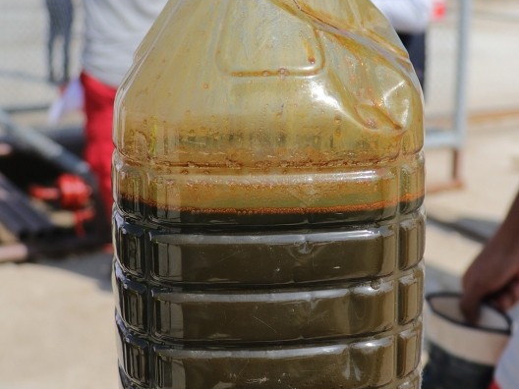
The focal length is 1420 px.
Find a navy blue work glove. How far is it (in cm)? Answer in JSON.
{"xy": [459, 370], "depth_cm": 230.7}
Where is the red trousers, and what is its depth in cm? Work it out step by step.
Pixel: (99, 135)
Opposite edges: (91, 76), (109, 219)
Size in pixels = sqrt((109 - 91)**2 + (219 - 76)**2) = 144 px
Real size ~ 43.4 cm
Depth = focal length * real size / size in pixels = 1420 * 43.4 / 144 = 428.0 cm
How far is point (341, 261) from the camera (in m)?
1.723
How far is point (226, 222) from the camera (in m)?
1.704
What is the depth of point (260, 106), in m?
1.693
